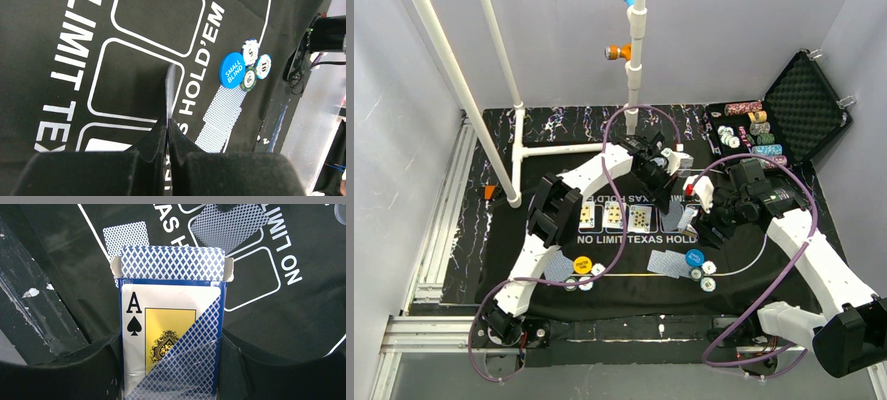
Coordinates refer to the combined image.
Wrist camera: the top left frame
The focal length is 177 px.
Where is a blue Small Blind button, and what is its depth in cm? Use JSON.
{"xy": [231, 70], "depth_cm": 24.1}
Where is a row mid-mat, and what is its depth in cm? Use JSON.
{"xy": [126, 81], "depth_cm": 16.9}
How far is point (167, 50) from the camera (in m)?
0.185
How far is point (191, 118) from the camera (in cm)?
22.8
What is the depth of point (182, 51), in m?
0.196
